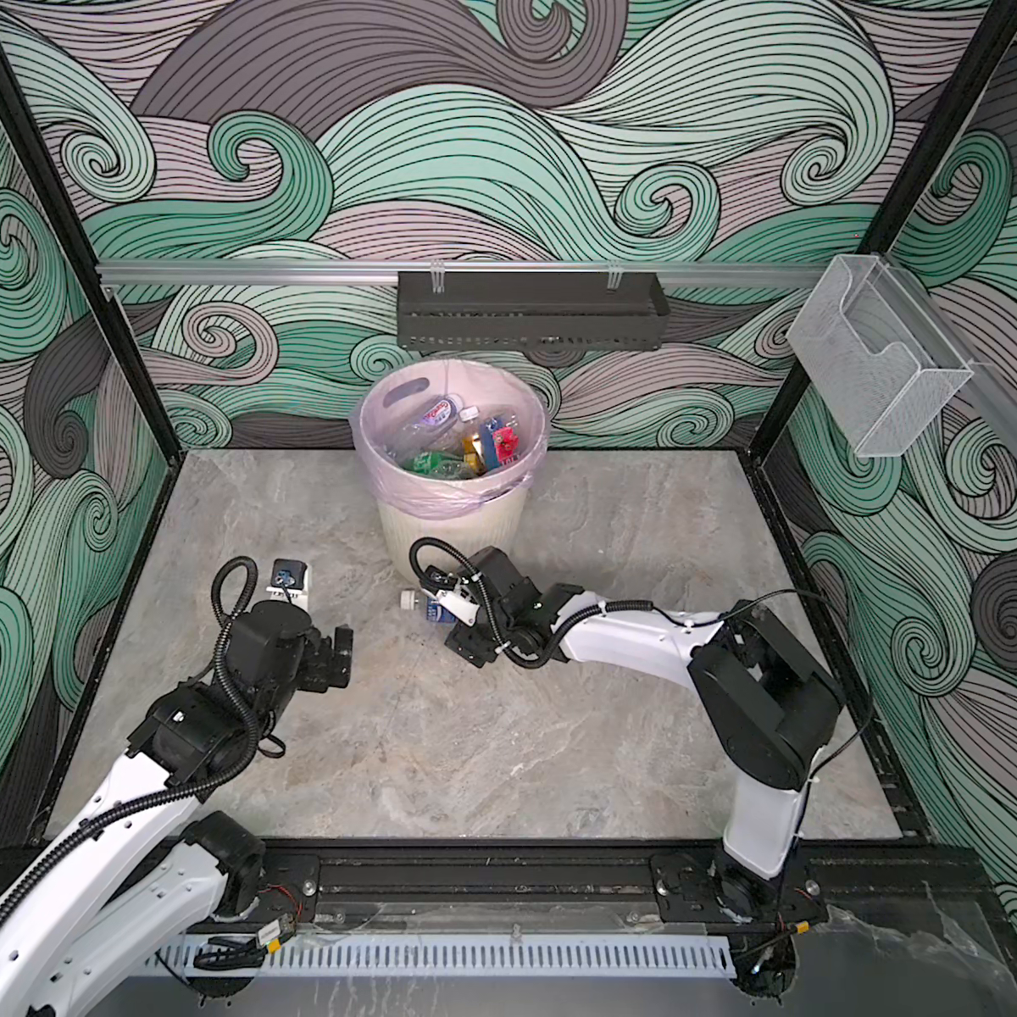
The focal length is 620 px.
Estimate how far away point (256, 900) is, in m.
0.732
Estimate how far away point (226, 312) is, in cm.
104.2
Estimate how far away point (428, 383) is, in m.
0.971
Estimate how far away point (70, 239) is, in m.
0.911
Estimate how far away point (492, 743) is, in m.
0.868
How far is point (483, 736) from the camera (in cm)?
87.4
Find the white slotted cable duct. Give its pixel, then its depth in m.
(648, 956), 0.709 m
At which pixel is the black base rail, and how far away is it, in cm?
(293, 886), 74.5 cm
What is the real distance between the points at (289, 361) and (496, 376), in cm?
40.5
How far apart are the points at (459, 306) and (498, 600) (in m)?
0.494
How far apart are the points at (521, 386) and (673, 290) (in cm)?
33.3
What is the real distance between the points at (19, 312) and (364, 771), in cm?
78.0
